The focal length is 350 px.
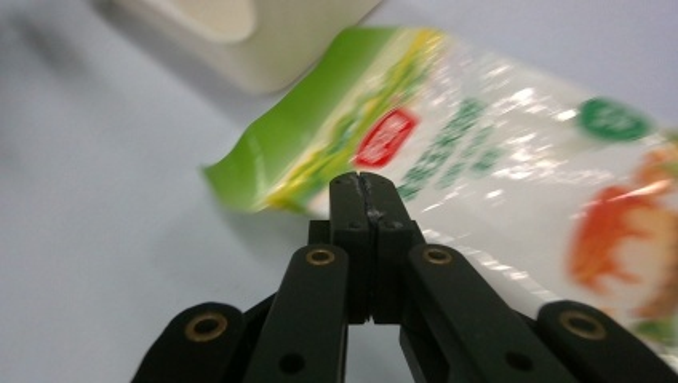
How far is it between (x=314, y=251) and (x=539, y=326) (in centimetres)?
4.4

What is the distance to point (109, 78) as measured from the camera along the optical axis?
246mm

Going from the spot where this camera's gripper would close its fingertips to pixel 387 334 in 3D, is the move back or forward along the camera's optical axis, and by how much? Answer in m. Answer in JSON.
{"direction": "forward", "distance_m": 0.027}

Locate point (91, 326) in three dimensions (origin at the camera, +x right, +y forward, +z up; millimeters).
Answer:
(-117, 164, -64)

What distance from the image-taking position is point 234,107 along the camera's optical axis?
21.2 cm

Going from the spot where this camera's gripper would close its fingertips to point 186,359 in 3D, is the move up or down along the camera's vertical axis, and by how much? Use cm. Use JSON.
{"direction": "down", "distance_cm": 1.8}

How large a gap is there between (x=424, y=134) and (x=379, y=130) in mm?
23

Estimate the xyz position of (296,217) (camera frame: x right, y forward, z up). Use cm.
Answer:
(-2.0, 17.1, -1.3)

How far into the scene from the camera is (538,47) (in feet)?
0.64

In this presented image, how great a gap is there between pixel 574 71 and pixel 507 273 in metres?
0.12

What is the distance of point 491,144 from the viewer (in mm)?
167

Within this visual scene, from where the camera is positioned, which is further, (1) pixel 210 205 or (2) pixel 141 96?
(2) pixel 141 96

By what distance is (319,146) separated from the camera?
0.587 feet

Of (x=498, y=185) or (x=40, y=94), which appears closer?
(x=498, y=185)

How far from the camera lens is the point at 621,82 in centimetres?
17.7

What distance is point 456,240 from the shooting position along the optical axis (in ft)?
0.49

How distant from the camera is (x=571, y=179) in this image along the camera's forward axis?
0.15m

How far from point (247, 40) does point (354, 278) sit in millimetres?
139

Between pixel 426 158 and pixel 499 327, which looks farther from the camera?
pixel 426 158

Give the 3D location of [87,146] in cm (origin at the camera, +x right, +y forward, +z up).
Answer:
(-16.0, 21.9, 2.9)

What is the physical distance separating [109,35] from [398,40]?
8.95 inches

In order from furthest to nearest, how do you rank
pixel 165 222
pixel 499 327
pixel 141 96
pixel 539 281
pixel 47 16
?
1. pixel 47 16
2. pixel 141 96
3. pixel 165 222
4. pixel 539 281
5. pixel 499 327

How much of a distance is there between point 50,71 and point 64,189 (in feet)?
0.39

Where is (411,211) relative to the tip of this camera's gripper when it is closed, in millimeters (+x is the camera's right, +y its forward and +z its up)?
(25, 48, -3)

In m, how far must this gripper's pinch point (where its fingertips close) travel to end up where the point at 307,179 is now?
0.06

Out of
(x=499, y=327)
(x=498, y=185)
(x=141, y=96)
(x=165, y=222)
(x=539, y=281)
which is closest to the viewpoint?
(x=499, y=327)

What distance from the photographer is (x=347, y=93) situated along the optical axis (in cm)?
19.0
